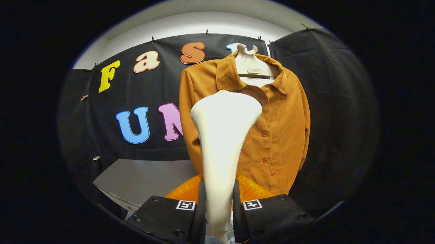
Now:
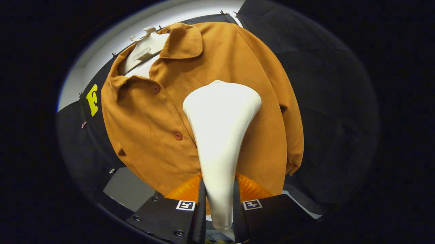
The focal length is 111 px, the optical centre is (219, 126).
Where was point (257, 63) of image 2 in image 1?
[302, 106]
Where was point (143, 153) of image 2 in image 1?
hidden
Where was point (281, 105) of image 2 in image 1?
[306, 128]
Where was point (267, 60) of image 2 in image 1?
[305, 105]
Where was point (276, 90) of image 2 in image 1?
[304, 119]
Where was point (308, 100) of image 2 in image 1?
hidden
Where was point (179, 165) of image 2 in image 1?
[253, 152]
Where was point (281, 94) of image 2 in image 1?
[306, 121]
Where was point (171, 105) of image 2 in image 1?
[268, 114]
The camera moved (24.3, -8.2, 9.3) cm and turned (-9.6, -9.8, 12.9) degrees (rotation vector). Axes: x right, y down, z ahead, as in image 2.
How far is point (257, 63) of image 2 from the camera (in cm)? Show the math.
In image 1: (302, 106)
Lens distortion: too large to triangulate
Depth by eye ~ 13.5 cm
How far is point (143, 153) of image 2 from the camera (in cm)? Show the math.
In image 1: hidden, so can't triangulate
Depth by eye ~ 19.5 cm
